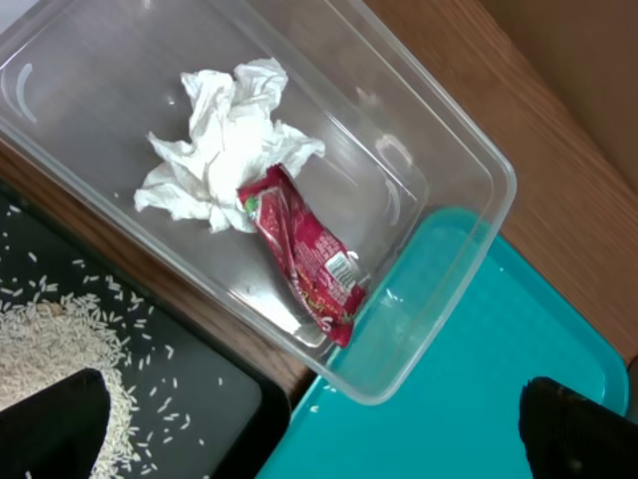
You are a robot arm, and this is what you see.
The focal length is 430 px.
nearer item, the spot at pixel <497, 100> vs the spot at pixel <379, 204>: The spot at pixel <379, 204>.
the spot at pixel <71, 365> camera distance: 278 mm.
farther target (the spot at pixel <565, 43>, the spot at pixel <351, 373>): The spot at pixel <565, 43>.
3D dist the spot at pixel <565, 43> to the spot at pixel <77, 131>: 437 mm.
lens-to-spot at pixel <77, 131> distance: 288 mm.
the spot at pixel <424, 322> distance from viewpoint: 268 mm.
